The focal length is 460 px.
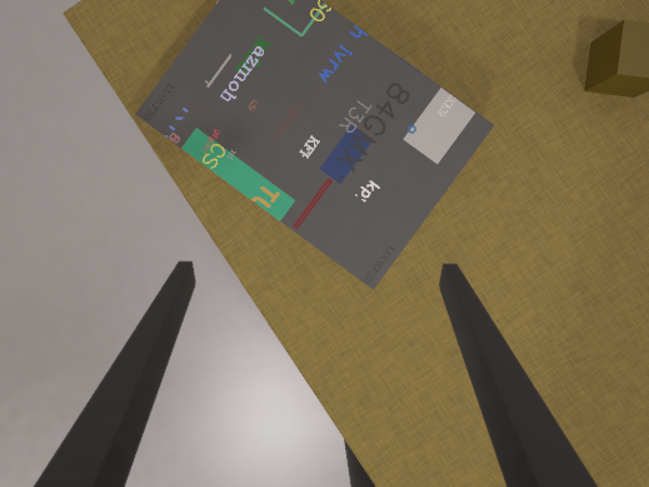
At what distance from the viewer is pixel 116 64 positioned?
0.33 meters

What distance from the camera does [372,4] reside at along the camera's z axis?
338mm

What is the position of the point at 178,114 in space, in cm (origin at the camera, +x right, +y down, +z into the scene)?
(-10.0, -8.8, 30.4)

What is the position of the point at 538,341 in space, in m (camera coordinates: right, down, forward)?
(0.157, 0.072, 0.347)

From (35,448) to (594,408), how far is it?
1243mm

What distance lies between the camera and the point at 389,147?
1.012ft

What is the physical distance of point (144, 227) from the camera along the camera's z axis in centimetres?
110.1

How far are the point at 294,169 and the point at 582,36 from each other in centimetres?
23.8

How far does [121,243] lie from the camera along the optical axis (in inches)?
43.31

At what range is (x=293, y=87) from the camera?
0.31m

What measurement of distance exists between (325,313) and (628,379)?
0.747 ft

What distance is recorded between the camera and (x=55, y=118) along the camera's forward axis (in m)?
1.09

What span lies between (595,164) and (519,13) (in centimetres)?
12.6

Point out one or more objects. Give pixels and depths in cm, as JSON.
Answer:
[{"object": "book", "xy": [314, 120], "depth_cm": 30.7}, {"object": "cube", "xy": [632, 59], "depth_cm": 30.7}]

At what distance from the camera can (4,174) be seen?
3.573 feet
